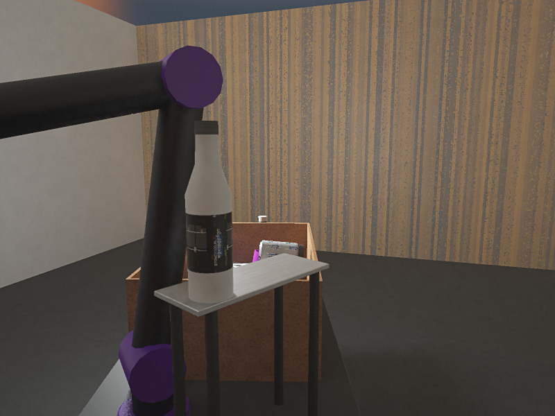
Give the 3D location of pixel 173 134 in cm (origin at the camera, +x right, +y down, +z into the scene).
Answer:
(-16.5, -11.6, 64.2)

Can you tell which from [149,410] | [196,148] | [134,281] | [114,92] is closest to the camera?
[196,148]

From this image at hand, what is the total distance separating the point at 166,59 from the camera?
61.7 cm

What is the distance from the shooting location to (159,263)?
2.159ft

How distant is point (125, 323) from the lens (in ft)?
8.684

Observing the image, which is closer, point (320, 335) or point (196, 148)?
point (196, 148)

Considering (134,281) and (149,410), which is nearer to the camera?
(149,410)

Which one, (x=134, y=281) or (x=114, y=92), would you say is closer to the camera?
(x=114, y=92)

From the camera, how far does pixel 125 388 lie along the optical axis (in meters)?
0.830

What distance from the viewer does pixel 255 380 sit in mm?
854

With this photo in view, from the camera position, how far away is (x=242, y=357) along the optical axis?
2.780 feet

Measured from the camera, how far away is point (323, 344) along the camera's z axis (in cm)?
100.7

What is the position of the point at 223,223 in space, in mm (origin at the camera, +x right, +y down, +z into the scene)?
(-69, 20, 516)

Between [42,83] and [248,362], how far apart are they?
628 mm

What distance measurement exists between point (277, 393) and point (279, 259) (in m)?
0.265

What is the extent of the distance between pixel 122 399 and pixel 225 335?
0.228 meters

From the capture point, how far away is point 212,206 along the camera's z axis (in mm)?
505

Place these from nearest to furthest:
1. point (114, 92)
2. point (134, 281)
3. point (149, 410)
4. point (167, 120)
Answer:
point (114, 92)
point (167, 120)
point (149, 410)
point (134, 281)

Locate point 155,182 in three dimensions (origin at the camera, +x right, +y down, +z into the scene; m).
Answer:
(-0.197, -0.042, 0.654)

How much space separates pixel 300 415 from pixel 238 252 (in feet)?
2.420

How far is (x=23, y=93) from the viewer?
0.535 metres

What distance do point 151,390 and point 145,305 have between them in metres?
0.138

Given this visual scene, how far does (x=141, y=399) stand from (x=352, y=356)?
5.826ft
